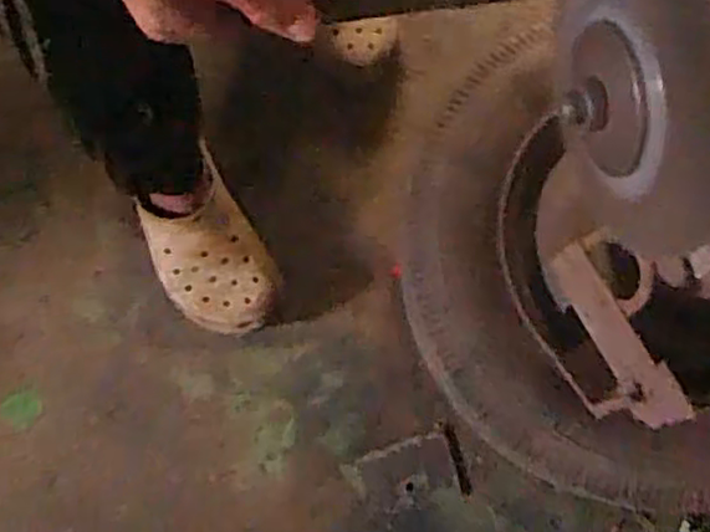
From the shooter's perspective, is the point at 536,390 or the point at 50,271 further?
the point at 50,271

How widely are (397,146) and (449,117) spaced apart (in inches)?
4.19

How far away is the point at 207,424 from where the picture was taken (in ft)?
2.816

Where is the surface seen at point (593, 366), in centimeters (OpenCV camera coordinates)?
(21.7, 9.1, 72.5)

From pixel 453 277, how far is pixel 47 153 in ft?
1.509

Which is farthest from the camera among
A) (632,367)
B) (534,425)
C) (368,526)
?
(368,526)

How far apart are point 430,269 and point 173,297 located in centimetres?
27.0

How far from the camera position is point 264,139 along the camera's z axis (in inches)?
35.24

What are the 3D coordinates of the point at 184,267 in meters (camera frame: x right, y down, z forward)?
(-0.171, 0.002, 0.832)

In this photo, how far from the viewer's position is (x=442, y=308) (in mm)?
775

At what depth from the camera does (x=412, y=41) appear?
90.3 cm

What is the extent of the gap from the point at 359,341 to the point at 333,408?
7.7 centimetres

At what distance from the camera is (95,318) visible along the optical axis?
2.875 feet

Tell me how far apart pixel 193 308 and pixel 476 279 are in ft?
0.958

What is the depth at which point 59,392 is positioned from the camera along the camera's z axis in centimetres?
86.4

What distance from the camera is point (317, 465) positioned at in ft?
2.767

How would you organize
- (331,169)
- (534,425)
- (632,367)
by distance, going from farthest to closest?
(331,169), (534,425), (632,367)

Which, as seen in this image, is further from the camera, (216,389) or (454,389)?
(216,389)

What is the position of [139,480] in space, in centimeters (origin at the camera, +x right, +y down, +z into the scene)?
(-21.8, 21.8, 84.2)

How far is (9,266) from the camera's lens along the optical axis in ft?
2.934

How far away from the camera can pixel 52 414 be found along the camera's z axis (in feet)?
2.817

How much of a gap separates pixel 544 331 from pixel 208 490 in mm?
376

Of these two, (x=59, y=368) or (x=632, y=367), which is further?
(x=59, y=368)
